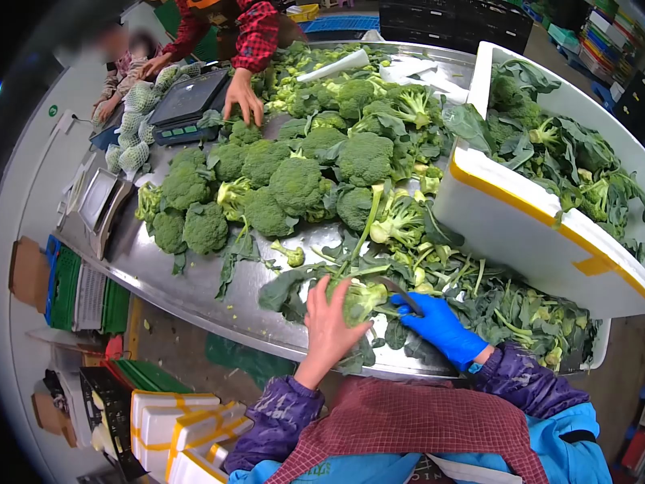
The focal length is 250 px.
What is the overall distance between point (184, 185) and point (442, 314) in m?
0.56

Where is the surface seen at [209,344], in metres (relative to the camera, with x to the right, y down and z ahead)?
(-0.667, 0.586, 1.256)

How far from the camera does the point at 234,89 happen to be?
577mm

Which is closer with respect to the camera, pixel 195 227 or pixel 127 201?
pixel 195 227

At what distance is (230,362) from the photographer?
1213 mm

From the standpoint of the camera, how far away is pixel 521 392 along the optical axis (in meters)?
0.21

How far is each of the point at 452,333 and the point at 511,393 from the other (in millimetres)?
137

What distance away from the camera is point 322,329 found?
363 millimetres

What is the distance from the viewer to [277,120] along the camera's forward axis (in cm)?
72.3

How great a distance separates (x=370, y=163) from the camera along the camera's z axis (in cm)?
42.4

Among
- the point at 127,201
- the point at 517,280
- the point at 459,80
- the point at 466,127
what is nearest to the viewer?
the point at 466,127

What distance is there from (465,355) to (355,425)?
0.19 meters

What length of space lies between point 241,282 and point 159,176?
57.7 centimetres

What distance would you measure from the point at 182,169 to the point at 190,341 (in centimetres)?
127.2

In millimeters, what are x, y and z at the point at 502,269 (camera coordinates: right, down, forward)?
(357, 54, 400)

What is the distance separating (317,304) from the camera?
395mm

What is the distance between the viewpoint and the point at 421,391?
23.8 centimetres

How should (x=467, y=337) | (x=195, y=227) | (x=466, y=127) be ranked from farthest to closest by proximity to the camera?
(x=195, y=227) → (x=467, y=337) → (x=466, y=127)

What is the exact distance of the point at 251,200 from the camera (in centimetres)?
51.2

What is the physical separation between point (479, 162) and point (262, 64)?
2.139 feet

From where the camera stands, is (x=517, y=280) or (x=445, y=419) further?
(x=517, y=280)

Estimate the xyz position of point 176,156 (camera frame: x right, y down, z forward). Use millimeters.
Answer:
(-396, -226, 556)
